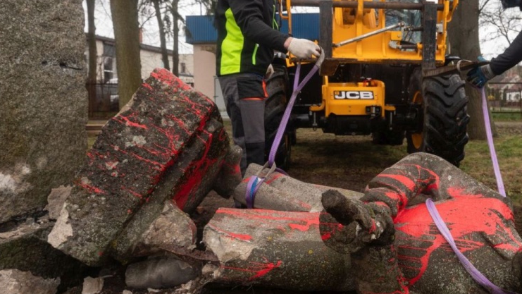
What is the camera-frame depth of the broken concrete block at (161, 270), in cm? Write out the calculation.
Edge pixels: (124, 275), (197, 270)
True size across the line of sight: about 33.5 cm
Size in the image = sqrt((197 - 124)^2 + (275 - 270)^2) = 73 px
Focal length: about 470 px
Distance from the camera = focal length * true size / size in the image = 470 * 33.5 / 73 = 215.7 cm
